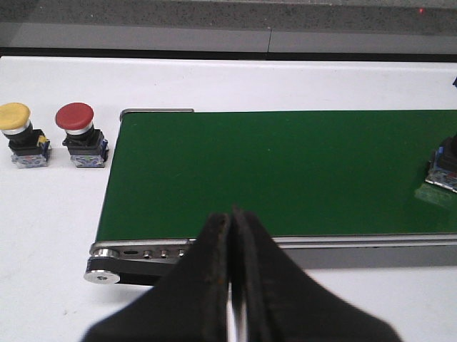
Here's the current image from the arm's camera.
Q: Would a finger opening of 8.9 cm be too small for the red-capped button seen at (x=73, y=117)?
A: No.
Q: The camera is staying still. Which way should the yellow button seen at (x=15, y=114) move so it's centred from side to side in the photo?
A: Right.
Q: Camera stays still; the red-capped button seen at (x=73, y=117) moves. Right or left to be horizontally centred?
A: Right.
